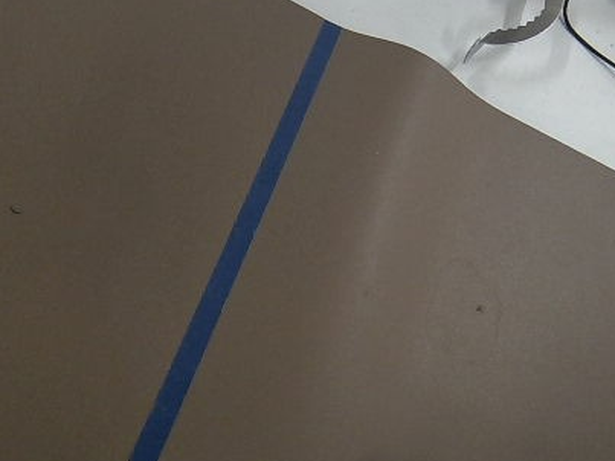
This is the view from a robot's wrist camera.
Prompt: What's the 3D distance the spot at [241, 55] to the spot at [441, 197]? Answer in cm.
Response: 12 cm.

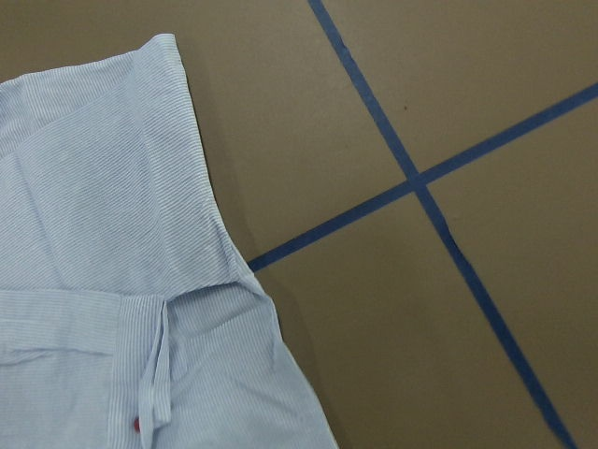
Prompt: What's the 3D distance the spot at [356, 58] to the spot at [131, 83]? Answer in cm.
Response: 20 cm.

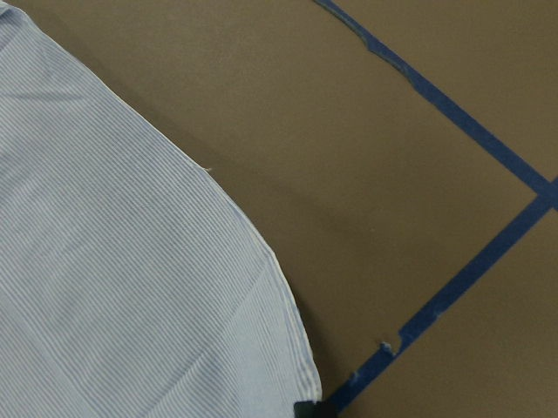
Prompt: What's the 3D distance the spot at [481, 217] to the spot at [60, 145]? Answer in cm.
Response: 28 cm.

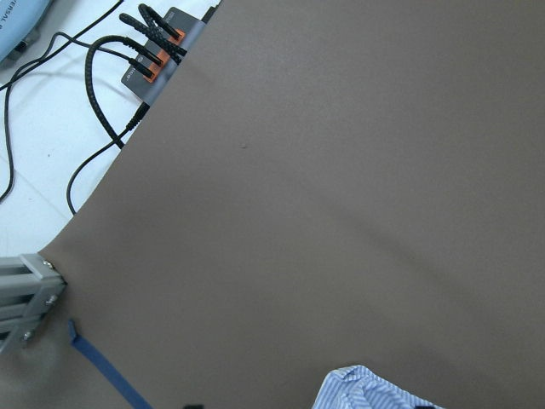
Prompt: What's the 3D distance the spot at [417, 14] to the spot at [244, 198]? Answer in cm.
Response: 16 cm.

